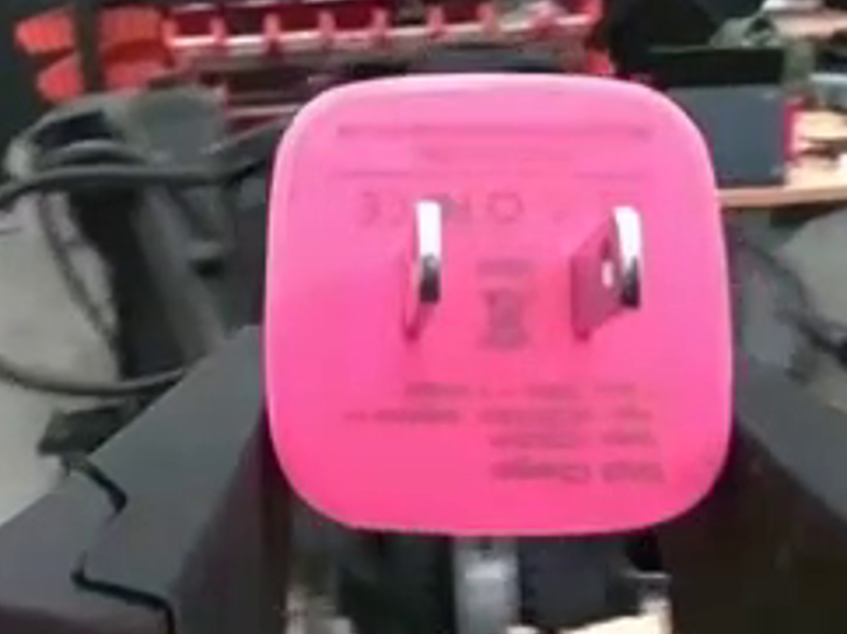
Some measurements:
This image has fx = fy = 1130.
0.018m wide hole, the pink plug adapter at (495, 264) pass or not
No.
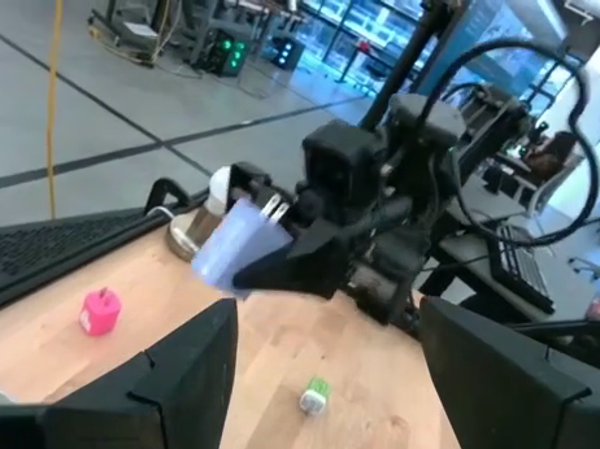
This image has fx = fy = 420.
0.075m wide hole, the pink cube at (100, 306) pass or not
Yes.
